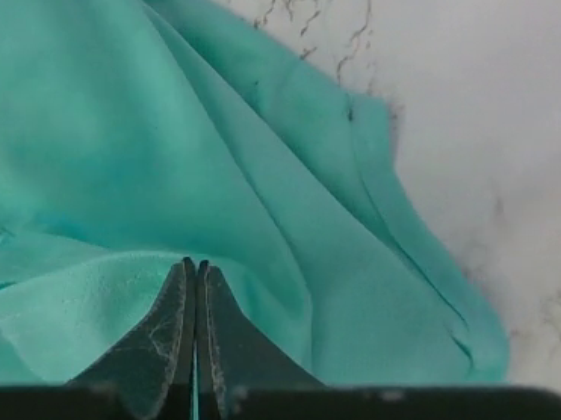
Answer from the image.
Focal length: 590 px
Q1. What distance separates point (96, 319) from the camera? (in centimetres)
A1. 16.3 centimetres

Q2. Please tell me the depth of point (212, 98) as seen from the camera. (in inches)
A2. 9.4 inches

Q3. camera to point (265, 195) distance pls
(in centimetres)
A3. 24.1 centimetres

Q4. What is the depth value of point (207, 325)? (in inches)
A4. 4.1 inches

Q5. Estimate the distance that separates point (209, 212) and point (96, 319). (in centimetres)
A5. 7.6 centimetres

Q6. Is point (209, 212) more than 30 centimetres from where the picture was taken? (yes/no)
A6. no

